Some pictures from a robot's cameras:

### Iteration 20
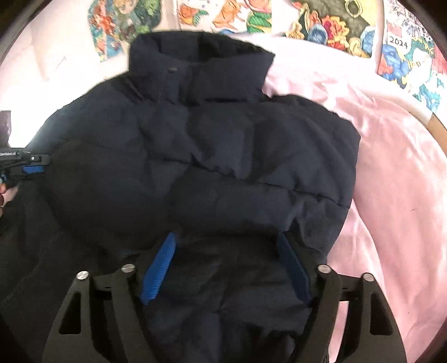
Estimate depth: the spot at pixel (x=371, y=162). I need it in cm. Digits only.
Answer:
17.0
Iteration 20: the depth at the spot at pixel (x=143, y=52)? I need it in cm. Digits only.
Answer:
19.4
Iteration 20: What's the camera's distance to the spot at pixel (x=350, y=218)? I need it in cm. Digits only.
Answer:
15.4

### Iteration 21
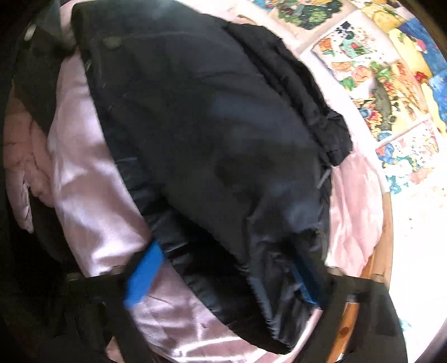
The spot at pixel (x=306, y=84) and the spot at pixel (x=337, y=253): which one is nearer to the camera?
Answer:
spot at pixel (x=337, y=253)

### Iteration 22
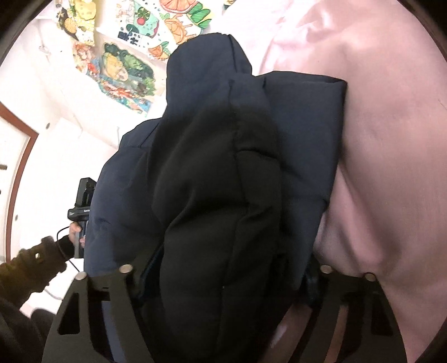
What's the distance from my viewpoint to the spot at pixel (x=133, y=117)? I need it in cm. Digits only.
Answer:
93.7

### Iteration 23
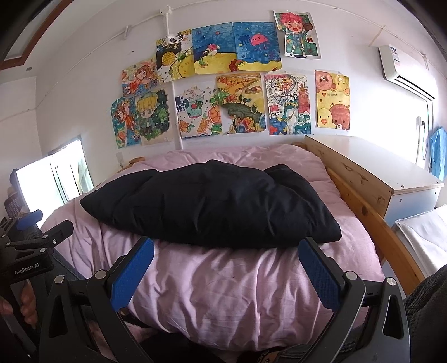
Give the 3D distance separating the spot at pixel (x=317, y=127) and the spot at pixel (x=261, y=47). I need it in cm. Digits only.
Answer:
60.2
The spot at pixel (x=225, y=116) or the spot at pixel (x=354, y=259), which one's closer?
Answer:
spot at pixel (x=354, y=259)
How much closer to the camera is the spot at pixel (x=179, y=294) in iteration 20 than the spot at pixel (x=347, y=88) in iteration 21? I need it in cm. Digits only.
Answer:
43.6
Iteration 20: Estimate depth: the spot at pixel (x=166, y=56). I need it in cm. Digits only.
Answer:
21.4
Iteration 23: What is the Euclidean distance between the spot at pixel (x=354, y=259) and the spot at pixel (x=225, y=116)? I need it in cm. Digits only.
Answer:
94.6
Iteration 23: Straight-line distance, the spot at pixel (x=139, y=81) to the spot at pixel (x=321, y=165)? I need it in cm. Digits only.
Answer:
116.1
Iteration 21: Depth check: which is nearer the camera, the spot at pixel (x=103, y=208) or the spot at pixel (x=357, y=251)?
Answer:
spot at pixel (x=103, y=208)
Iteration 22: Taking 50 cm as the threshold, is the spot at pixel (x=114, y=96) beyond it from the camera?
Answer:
yes
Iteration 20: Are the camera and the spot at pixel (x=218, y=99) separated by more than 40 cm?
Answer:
no
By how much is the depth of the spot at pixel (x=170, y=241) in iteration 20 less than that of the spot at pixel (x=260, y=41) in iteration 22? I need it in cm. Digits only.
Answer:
6.5
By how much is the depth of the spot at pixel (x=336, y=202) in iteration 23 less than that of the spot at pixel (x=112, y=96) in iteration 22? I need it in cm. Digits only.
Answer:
29.5
